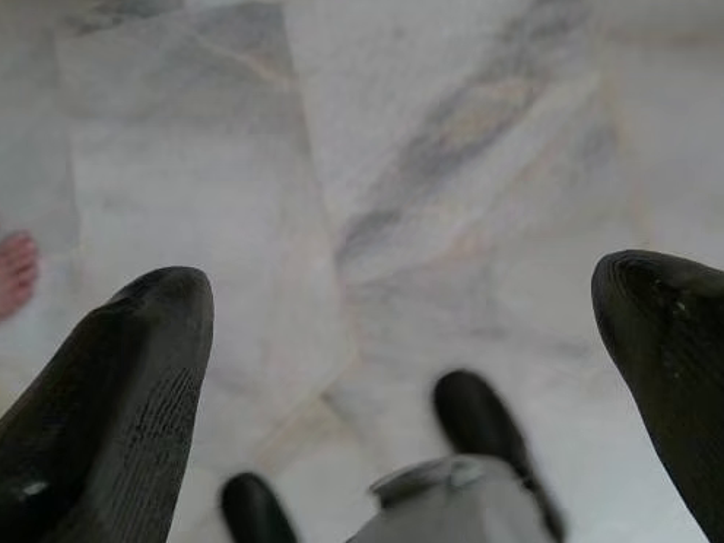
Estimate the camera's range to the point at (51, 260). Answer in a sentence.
The range from the camera to the point at (51, 260) is 30.2 inches.
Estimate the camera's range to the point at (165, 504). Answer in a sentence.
The range from the camera to the point at (165, 504) is 3.1 inches.
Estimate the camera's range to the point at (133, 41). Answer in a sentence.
The range from the camera to the point at (133, 41) is 30.1 inches.
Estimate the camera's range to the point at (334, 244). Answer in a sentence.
The range from the camera to the point at (334, 244) is 26.4 inches.
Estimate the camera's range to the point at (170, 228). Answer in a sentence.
The range from the camera to the point at (170, 228) is 28.3 inches.
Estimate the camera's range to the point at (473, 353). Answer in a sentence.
The range from the camera to the point at (473, 353) is 24.8 inches.
